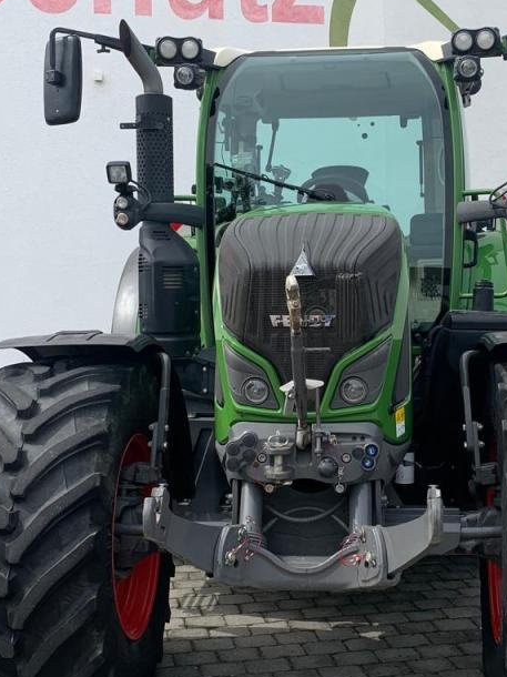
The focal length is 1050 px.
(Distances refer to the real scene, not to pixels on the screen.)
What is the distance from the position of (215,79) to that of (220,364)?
1594 millimetres

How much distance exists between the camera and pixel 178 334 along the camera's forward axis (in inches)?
197

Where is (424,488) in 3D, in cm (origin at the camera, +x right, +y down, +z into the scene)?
(69, 61, 422)

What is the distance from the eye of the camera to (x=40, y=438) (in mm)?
3608

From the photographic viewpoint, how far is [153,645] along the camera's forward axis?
4.13 meters

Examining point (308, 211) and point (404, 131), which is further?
point (404, 131)

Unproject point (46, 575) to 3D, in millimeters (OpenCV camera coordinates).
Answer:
(-661, 757, 3410)

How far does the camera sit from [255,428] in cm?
371

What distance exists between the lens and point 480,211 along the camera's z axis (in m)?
4.43

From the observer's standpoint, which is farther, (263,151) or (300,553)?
(263,151)

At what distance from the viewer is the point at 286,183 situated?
4.84 m

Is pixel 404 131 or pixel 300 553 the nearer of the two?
pixel 300 553

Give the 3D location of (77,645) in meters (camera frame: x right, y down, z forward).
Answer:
(-0.58, 1.01, 3.51)

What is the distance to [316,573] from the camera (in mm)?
3485

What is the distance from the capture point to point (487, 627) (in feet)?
12.7

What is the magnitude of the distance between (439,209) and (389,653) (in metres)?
1.96

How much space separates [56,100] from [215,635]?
2456 millimetres

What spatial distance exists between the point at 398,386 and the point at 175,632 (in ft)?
5.79

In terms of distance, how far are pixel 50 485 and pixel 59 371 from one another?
58 cm

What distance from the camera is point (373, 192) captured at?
4817 mm

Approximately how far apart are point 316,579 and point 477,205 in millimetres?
1856
